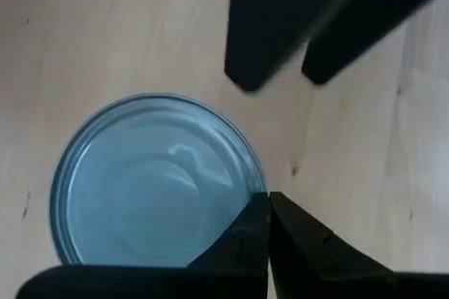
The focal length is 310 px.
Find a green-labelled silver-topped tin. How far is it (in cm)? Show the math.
Location: (160, 176)
Edges: (54, 177), (264, 183)
Apparent size = sqrt((264 - 54)^2 + (183 - 177)^2) = 210 px
Real size: about 8.0 cm
Distance from the camera = focal length * real size / apparent size = 310 * 8.0 / 210 = 11.8 cm
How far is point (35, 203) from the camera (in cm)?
14.8
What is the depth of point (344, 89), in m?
0.168
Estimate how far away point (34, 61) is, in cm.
15.3
